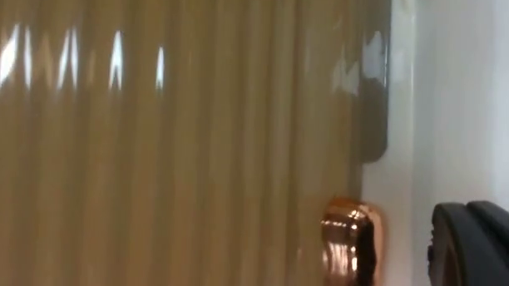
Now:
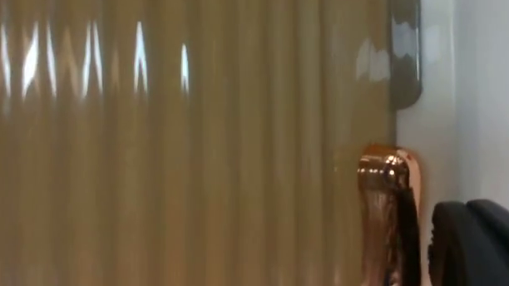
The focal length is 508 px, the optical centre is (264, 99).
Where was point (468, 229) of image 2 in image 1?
on the gripper
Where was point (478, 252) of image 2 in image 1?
on the gripper
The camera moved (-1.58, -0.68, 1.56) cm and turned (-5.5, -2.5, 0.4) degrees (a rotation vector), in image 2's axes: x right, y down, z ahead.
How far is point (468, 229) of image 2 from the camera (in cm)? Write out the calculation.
In image 1: it moves with the camera, so can't triangulate
Estimated depth ≈ 12.8 cm
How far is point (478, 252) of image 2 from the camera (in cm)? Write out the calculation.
In image 1: it moves with the camera, so can't triangulate
Estimated depth ≈ 11.6 cm
